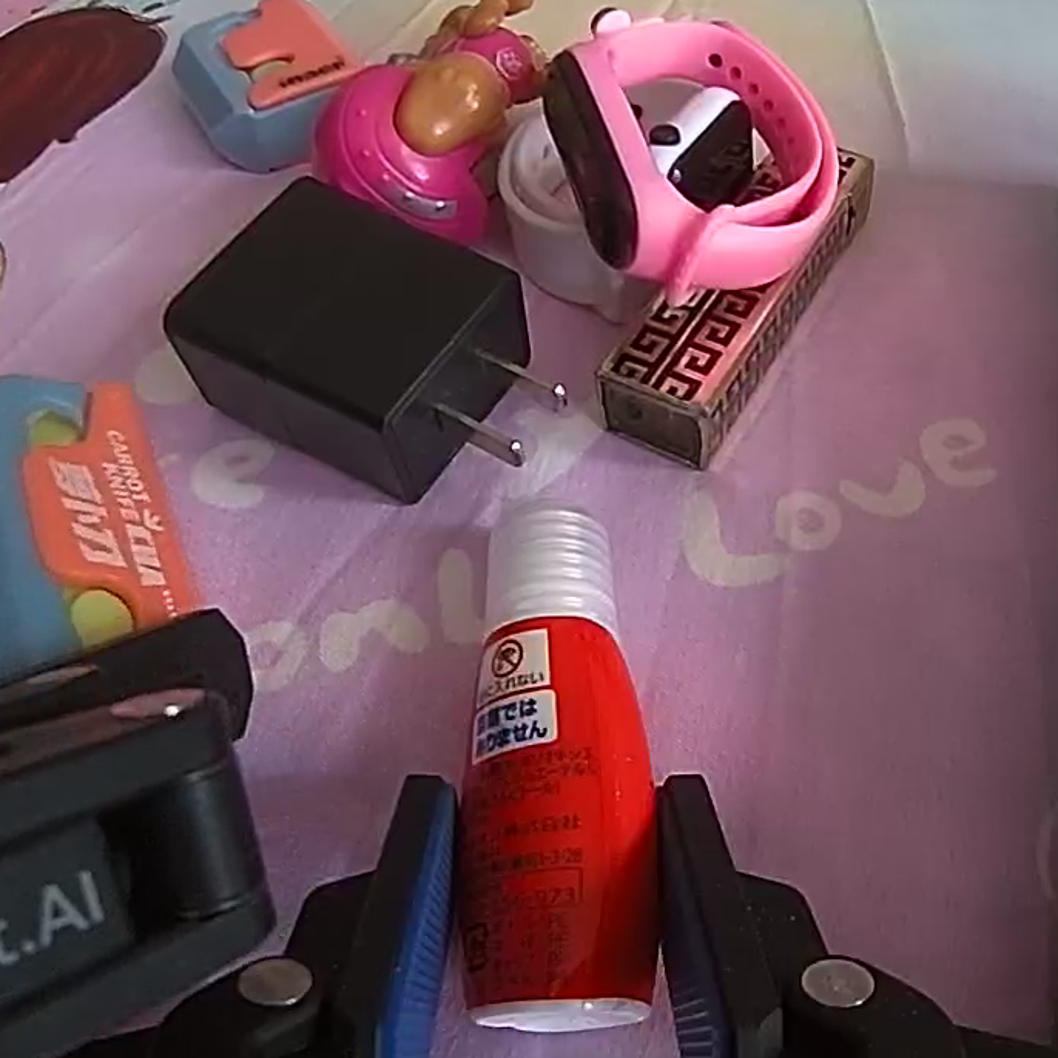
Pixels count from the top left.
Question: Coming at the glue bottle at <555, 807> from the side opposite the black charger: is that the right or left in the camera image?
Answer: Right.

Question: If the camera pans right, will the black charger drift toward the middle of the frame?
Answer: No.

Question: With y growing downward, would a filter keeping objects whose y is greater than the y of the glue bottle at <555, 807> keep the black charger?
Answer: No.

